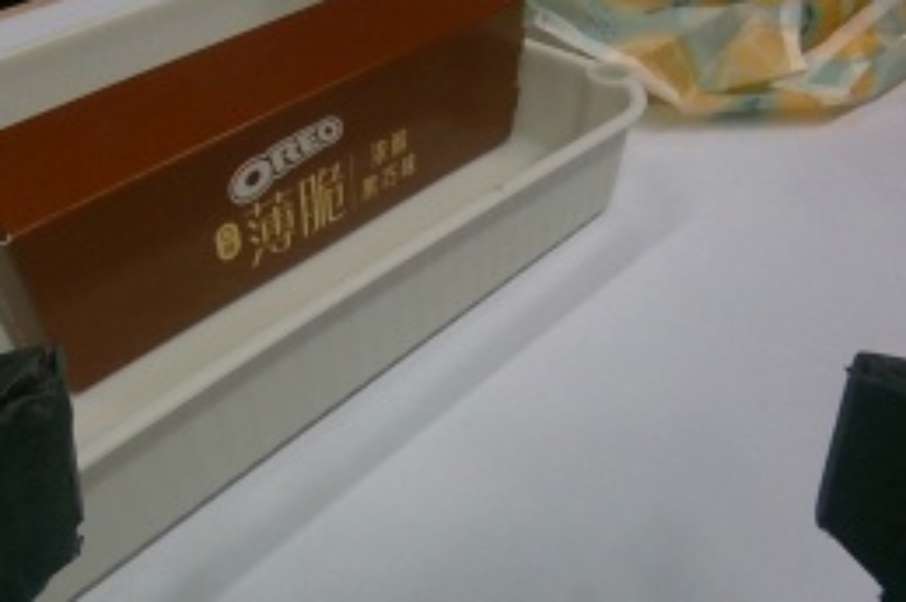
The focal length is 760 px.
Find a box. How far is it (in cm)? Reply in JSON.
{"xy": [138, 201], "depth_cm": 19.2}
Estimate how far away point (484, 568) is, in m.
0.169
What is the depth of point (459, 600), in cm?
16.4
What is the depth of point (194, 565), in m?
0.173
